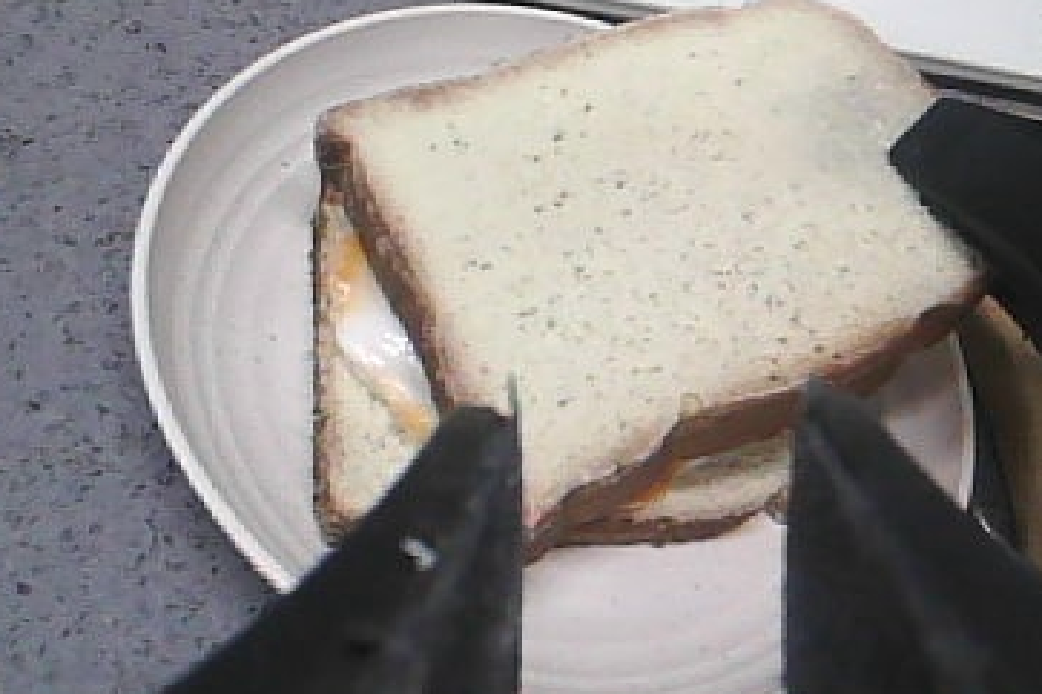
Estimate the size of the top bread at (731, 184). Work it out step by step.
Real span: about 13.4 cm
Endpoints: (414, 339), (928, 89)
Apparent span = sqrt((928 - 414)^2 + (339 - 89)^2) = 572 px
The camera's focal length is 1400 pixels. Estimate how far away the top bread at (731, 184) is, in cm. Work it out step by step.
Depth = focal length * real span / apparent span = 1400 * 13.4 / 572 = 32.8 cm
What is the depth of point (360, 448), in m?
0.289
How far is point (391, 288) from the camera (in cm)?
30.0
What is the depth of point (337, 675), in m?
0.076
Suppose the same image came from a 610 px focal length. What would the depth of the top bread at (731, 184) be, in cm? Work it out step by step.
Depth = focal length * real span / apparent span = 610 * 13.4 / 572 = 14.3 cm
